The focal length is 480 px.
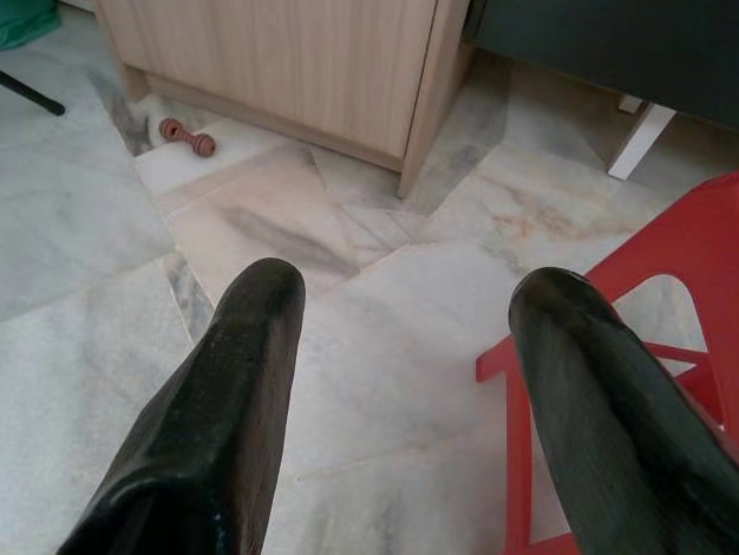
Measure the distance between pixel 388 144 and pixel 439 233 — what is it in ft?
0.57

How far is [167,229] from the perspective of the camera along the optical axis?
30.75 inches

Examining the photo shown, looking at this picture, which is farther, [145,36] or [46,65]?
[46,65]

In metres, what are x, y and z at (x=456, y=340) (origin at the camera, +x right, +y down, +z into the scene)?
(0.131, 0.095, 0.726)

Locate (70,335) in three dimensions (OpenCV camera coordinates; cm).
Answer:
(-41.5, 8.1, 66.9)

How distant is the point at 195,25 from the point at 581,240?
2.415ft

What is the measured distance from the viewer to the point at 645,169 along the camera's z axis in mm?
990

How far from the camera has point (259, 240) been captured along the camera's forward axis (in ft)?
2.58

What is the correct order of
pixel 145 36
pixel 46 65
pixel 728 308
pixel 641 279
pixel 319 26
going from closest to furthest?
pixel 728 308 → pixel 641 279 → pixel 319 26 → pixel 145 36 → pixel 46 65

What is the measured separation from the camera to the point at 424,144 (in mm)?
842

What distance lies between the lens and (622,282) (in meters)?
0.42

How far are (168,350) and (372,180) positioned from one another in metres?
0.46

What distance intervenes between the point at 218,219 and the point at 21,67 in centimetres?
55.7

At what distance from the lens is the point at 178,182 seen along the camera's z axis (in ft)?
2.74

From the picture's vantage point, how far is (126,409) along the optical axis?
62.4 centimetres

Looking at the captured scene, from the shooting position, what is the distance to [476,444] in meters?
0.64

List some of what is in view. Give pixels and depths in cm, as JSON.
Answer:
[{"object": "marble floor", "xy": [102, 229], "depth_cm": 77.0}]

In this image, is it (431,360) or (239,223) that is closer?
(431,360)
